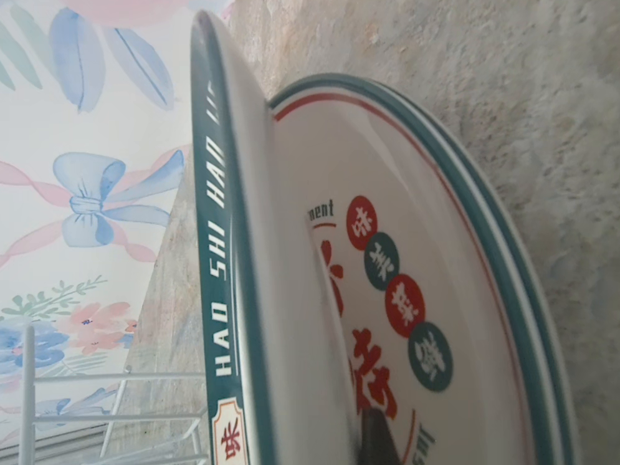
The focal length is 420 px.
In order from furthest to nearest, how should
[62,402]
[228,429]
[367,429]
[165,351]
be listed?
[62,402], [165,351], [228,429], [367,429]

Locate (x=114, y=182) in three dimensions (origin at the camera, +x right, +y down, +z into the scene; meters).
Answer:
(-0.200, -0.051, 0.446)

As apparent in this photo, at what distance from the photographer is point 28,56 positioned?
325 mm

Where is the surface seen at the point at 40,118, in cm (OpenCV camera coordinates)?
(-22.9, -9.3, 36.8)

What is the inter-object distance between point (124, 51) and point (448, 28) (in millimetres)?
298

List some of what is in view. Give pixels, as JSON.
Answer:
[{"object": "dark-rimmed lettered plate", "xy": [216, 275]}]

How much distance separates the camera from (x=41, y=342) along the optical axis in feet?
2.092

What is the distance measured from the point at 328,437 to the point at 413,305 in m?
0.061

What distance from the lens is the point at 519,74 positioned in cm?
10.9

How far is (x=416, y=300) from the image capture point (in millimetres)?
126

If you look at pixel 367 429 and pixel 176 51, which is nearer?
pixel 367 429

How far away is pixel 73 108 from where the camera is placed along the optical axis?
369mm

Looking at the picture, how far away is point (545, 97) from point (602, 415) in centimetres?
7.3

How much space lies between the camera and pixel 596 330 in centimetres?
9.5

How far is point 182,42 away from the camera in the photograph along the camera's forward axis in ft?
1.141

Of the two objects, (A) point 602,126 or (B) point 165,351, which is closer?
(A) point 602,126

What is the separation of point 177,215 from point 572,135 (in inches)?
14.84

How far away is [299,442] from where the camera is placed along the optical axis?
0.228ft
